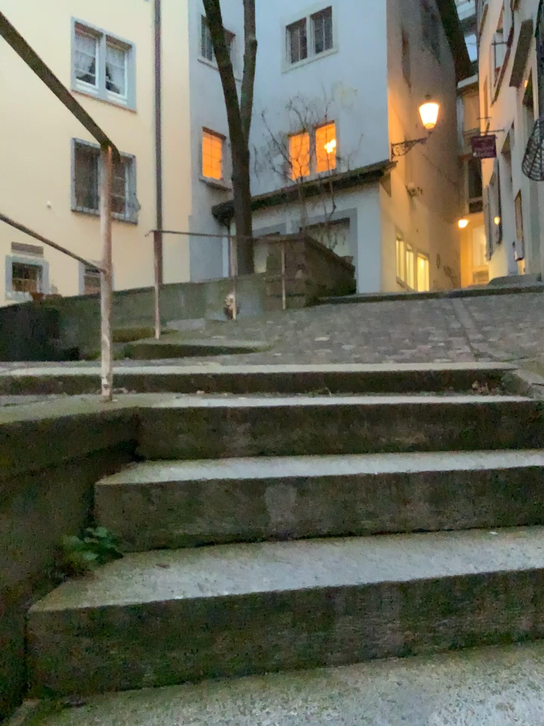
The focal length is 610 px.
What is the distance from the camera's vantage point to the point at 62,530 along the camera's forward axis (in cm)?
138

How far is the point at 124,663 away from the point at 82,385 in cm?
117

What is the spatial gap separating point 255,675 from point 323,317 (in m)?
3.50

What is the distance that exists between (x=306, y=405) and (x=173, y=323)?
9.17ft

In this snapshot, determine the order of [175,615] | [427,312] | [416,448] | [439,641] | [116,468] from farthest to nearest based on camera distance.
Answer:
[427,312] → [416,448] → [116,468] → [439,641] → [175,615]

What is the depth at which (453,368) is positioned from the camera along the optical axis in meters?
2.71

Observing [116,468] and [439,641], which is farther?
[116,468]

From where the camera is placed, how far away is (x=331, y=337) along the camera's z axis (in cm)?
391

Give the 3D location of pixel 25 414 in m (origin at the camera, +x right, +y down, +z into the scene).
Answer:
(-0.64, 0.15, 1.59)

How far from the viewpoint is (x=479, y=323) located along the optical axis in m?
4.00

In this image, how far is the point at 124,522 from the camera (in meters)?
1.53

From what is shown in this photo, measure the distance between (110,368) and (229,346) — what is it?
154cm

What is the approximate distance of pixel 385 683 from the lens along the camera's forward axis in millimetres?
1217

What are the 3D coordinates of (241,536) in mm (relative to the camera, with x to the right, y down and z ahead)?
(-79, 474, 1590)

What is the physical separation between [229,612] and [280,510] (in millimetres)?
400

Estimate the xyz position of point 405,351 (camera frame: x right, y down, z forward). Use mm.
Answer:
(713, -18, 3215)

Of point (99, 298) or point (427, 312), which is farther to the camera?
point (427, 312)

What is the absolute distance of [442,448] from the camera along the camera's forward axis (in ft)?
6.47

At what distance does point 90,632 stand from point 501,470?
1.23 metres

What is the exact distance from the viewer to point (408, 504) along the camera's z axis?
1.70 meters

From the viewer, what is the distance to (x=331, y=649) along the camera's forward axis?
1.30 metres

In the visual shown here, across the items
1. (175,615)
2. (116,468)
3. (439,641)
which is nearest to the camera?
(175,615)
